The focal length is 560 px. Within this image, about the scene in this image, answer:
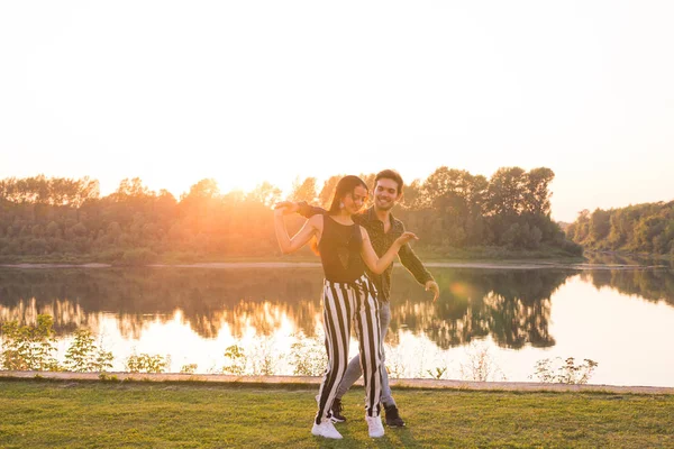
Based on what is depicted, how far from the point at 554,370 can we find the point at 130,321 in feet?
45.8

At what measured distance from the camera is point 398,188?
450cm

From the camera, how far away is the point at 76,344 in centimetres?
900

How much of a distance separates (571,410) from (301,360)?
22.3 ft

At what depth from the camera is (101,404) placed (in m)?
5.05

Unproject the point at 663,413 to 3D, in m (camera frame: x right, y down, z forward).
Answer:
(2.67, 1.55, 4.59)

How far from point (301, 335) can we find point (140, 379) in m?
9.90

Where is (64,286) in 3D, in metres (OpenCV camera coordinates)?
(-16.06, 3.68, 33.16)

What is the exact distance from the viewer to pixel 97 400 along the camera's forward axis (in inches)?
206

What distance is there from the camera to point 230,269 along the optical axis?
49.2 m

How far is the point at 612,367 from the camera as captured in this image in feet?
40.2

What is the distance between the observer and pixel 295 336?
50.1 ft

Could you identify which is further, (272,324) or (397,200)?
(272,324)

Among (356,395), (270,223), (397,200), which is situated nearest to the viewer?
(397,200)

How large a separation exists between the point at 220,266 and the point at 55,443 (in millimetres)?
50477

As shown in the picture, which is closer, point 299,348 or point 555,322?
point 299,348

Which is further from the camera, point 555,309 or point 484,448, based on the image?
point 555,309

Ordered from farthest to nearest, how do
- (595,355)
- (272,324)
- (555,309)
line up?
1. (555,309)
2. (272,324)
3. (595,355)

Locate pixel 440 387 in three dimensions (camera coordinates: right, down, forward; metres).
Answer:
(1.04, 1.63, 5.61)

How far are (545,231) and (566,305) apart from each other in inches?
1921

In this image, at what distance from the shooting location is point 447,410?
15.7 feet

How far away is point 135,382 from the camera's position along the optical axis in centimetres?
592

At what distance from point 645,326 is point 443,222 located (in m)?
50.1
